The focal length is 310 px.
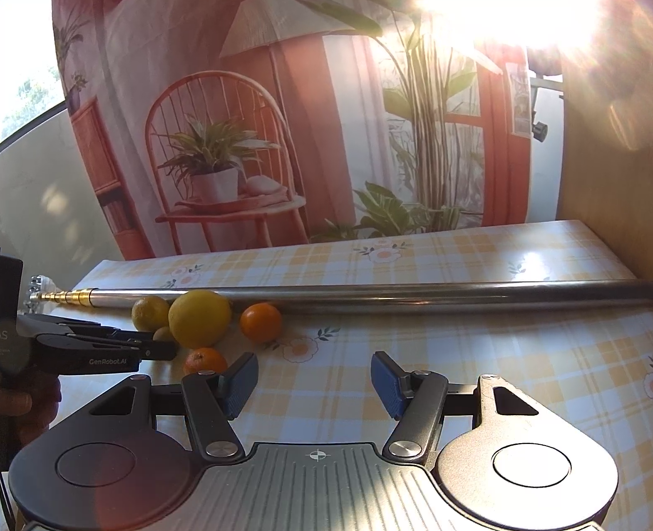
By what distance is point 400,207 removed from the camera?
645 mm

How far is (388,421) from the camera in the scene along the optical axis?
0.622 ft

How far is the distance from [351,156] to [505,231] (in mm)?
353

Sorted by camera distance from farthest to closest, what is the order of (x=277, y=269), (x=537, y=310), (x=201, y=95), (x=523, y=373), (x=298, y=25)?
(x=201, y=95) → (x=298, y=25) → (x=277, y=269) → (x=537, y=310) → (x=523, y=373)

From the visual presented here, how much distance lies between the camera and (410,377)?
0.098 meters

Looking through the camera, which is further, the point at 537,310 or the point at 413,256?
the point at 413,256

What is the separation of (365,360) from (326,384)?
0.037 meters

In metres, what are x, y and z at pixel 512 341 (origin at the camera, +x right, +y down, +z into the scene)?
(0.156, 0.060, 0.220)

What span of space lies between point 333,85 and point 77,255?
1.223 meters

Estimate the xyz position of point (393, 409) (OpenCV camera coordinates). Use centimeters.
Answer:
(2.4, 4.9, 9.7)

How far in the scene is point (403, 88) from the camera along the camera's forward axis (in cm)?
50.6

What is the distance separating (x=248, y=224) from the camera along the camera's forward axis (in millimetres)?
763

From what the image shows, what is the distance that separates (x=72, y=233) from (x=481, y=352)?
4.699ft

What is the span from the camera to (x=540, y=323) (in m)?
0.226

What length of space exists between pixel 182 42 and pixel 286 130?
0.340 m

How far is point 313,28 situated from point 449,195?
1.407ft

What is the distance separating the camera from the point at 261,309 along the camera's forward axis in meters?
0.269

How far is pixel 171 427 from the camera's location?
193 mm

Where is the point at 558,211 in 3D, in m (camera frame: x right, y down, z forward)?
(0.392, -0.097, 0.413)

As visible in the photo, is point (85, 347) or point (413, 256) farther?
point (413, 256)

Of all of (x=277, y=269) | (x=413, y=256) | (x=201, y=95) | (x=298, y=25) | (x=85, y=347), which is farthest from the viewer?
(x=201, y=95)

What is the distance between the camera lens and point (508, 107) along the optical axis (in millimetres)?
460

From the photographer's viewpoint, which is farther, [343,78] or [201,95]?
[201,95]
